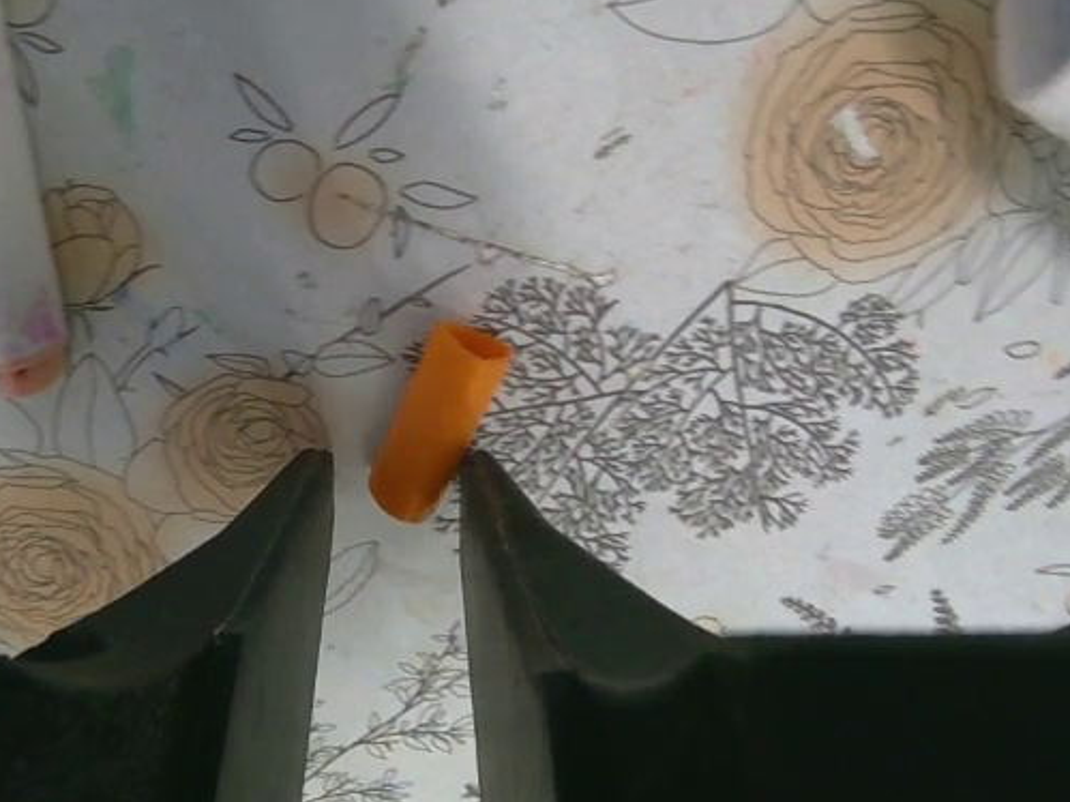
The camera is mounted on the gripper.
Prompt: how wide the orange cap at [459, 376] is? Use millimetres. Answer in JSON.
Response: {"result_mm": 13}

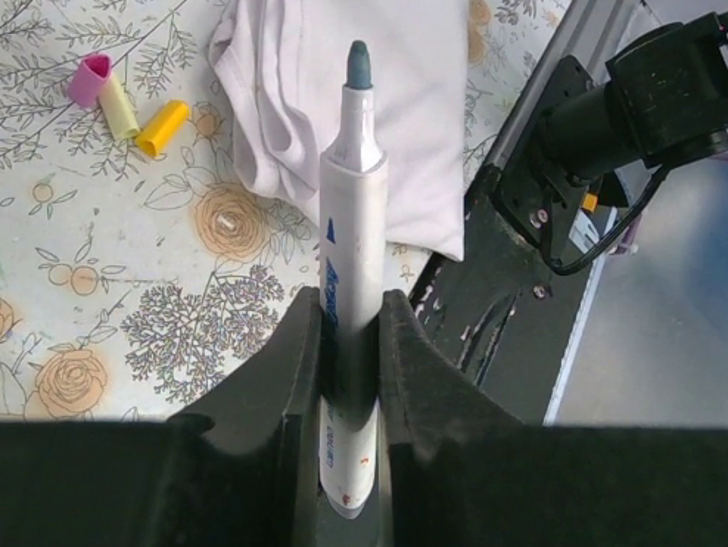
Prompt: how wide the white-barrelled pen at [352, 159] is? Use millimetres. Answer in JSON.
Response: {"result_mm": 11}

